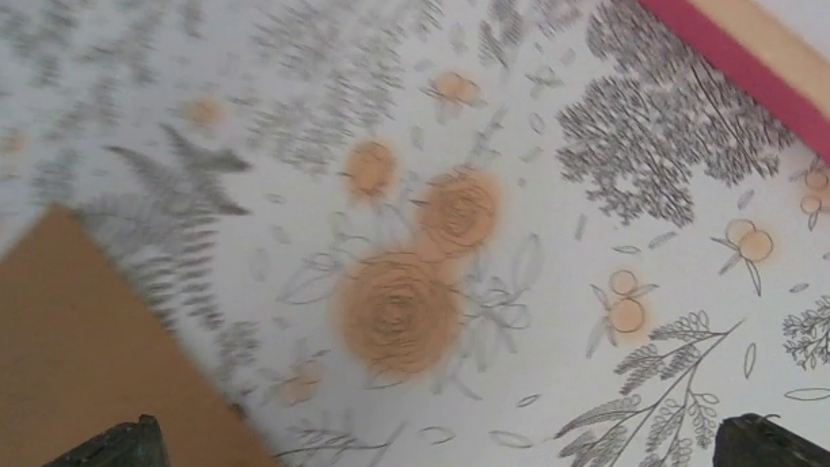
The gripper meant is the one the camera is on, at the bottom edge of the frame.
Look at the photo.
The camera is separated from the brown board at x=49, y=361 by 23.0cm.
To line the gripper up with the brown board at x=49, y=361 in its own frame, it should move 15.2cm left and 7.0cm down.
